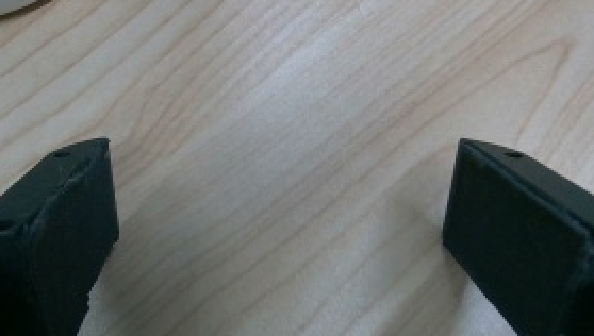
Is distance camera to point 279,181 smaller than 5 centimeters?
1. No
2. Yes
1. No
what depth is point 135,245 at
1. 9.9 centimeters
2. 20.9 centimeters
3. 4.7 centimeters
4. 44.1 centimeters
1. 9.9 centimeters
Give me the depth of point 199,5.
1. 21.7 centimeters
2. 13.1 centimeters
2. 13.1 centimeters
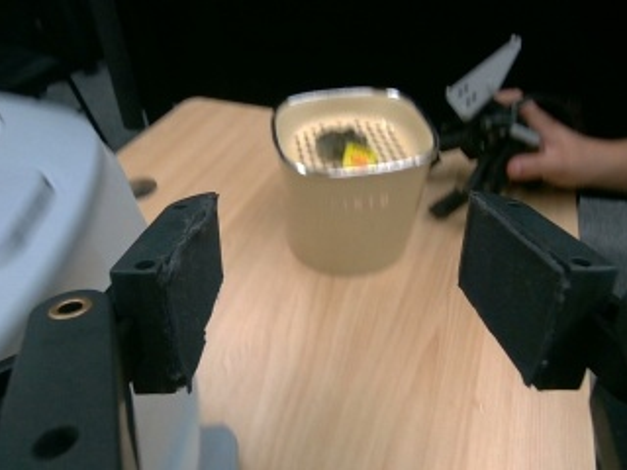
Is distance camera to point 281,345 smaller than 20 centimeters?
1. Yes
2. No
2. No
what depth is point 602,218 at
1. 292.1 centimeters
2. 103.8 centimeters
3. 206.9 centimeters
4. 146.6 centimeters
4. 146.6 centimeters
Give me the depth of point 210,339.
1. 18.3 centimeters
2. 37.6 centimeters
2. 37.6 centimeters
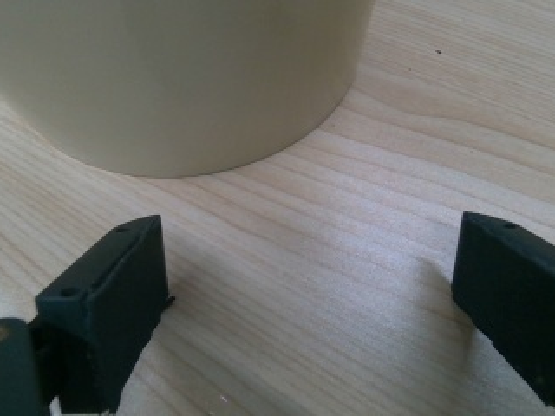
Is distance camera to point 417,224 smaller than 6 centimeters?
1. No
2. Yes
1. No
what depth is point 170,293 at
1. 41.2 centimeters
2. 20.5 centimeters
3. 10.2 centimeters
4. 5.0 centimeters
3. 10.2 centimeters
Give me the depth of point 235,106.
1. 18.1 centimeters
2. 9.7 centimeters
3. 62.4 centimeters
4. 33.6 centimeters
2. 9.7 centimeters
